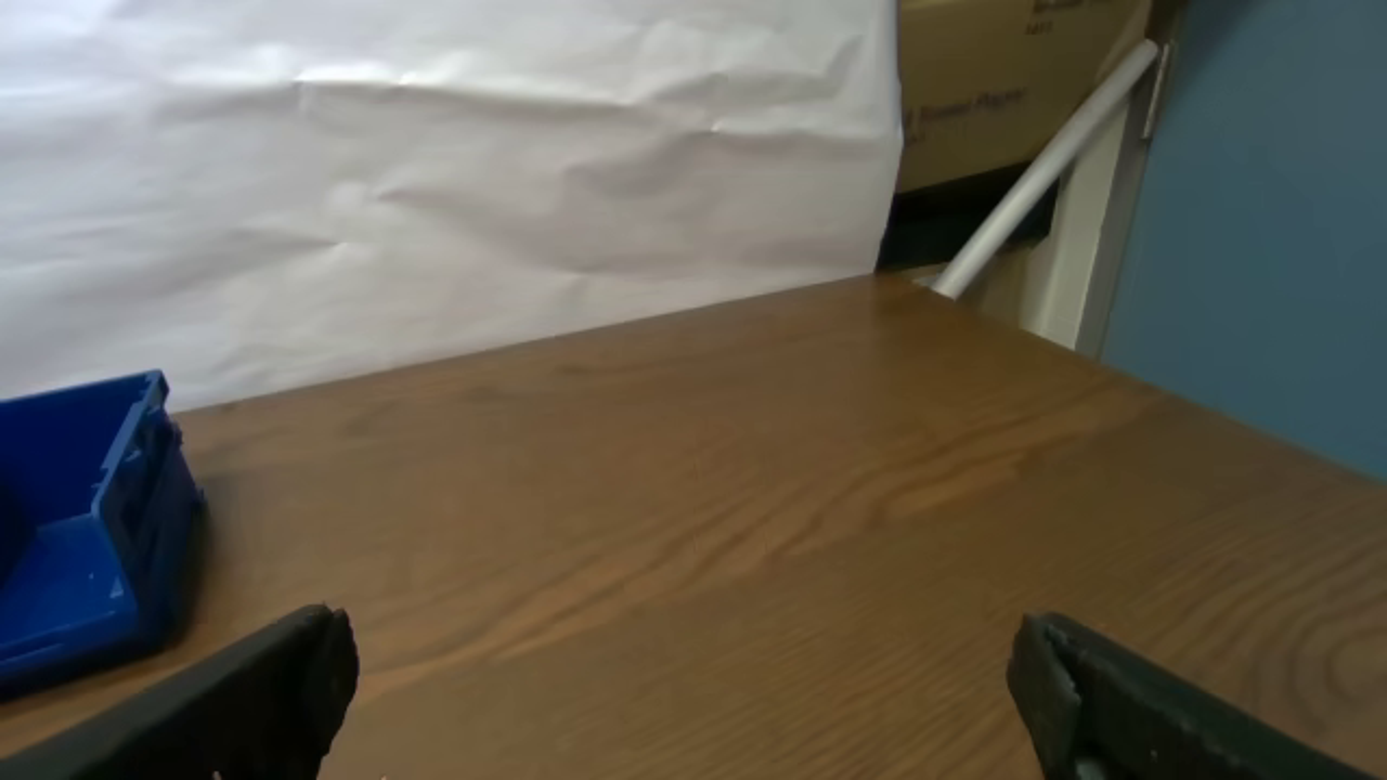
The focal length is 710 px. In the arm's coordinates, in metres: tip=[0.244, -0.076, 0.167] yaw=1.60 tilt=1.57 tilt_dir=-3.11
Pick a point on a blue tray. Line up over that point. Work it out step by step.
Blue tray: at (118, 534)
Where the gripper would land: below the picture
Gap right in the picture ~ -0.256 m
Gap up in the picture ~ 0.162 m
Picture right, in the arm's axes = (cos(yaw), sin(yaw)) = (cos(1.60), sin(1.60)) = (-0.029, 1.000)
Picture up, in the arm's axes = (-sin(yaw), cos(yaw)) = (-1.000, -0.029)
Move = gap right * picture right + gap up * picture up = -0.256 * (-0.029, 1.000) + 0.162 * (-1.000, -0.029) = (-0.155, -0.261) m
Target = tip + move = (0.244, -0.076) + (-0.155, -0.261) = (0.089, -0.337) m
Length of the move = sqrt((-0.155)**2 + (-0.261)**2) = 0.304 m
Lined up to begin with (within 0.02 m)? 0.304 >= 0.02, so no
